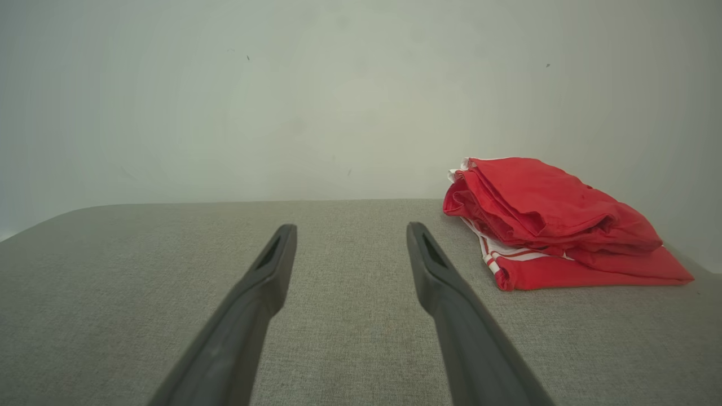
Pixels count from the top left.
range to the point at [444, 157]	22.2 in.
the point at [518, 63] vs the point at [328, 267] depth delta	7.4 in.
straight-line distance the point at [588, 250] to the point at [273, 286]	12.1 in.
lens-to-point at [123, 326] distance	9.4 in.
the point at [588, 250] or the point at [273, 286] in front	The point at [273, 286].
estimated depth of the point at [279, 182]	24.7 in.
